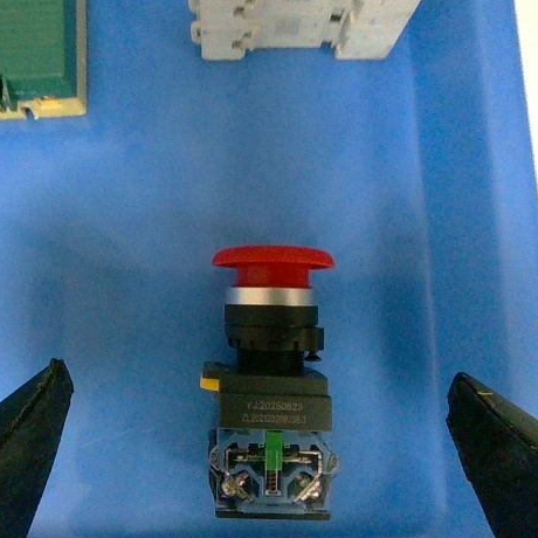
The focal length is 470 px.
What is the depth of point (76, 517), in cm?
15.7
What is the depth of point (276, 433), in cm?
12.7
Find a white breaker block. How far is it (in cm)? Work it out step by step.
Pixel: (304, 18)
Edges: (192, 21), (407, 21)
Span in pixels = 407 - 192 = 215 px
Physical span ~ 7.3 cm
Depth = focal length * physical span / span in pixels = 470 * 7.3 / 215 = 16.0 cm
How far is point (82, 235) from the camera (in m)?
0.17
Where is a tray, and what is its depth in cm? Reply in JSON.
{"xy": [128, 274], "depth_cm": 17.0}
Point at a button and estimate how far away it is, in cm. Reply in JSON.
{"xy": [270, 393], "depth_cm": 12.8}
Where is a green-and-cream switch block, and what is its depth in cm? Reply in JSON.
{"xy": [11, 48], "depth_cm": 15.2}
